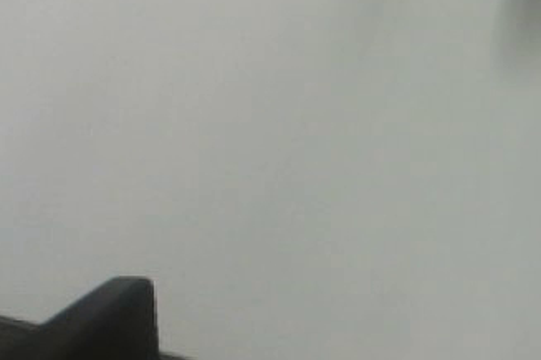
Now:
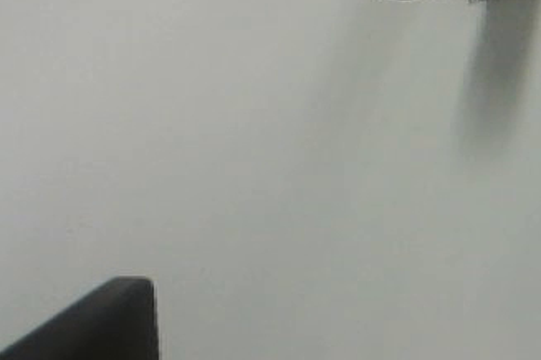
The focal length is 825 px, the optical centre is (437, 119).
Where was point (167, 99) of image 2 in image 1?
out of view
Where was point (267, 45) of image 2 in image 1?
out of view
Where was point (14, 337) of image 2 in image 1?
[33, 233]
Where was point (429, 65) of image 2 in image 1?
out of view
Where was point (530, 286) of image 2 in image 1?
out of view
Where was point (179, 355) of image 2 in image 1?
[199, 262]
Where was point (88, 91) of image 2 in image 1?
out of view
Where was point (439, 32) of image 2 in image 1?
out of view
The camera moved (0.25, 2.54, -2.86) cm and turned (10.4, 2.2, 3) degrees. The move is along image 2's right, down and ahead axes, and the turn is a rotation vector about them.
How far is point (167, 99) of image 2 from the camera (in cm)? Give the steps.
Match in image 1: out of view, so can't triangulate
Estimated depth ≈ 44.1 cm
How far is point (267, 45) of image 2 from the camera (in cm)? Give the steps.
Match in image 1: out of view, so can't triangulate
Estimated depth ≈ 46.7 cm
